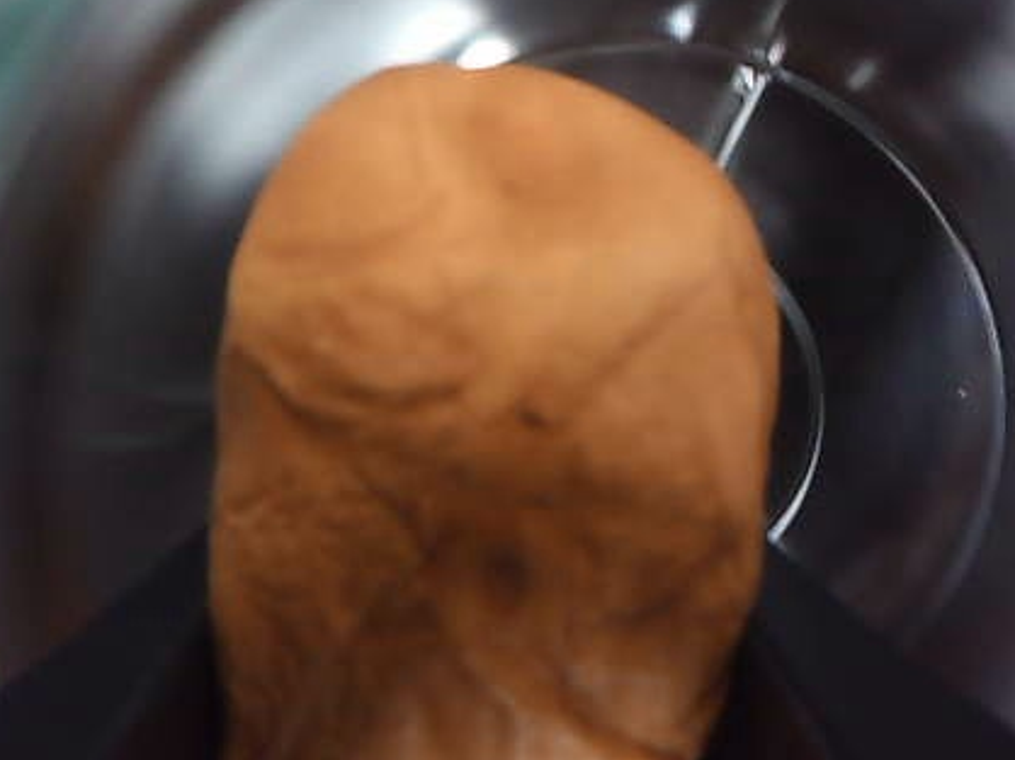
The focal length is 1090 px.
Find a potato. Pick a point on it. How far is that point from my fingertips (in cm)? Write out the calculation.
Where the fingertips would meet: at (465, 516), depth: about 12.3 cm
Potato: at (499, 343), depth: about 8.2 cm
Ahead = object depth - fingertip depth = 8.2 - 12.3 = -4.1 cm
Right of the fingertips: about 0.2 cm
Down from the fingertips: about -2.3 cm
Straight-line distance = sqrt(ahead^2 + right^2 + down^2) = sqrt((-4.1)^2 + 0.2^2 + (-2.3)^2) = 4.7 cm
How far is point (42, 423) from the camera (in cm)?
14.1
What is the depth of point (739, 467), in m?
0.082
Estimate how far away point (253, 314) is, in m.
0.085
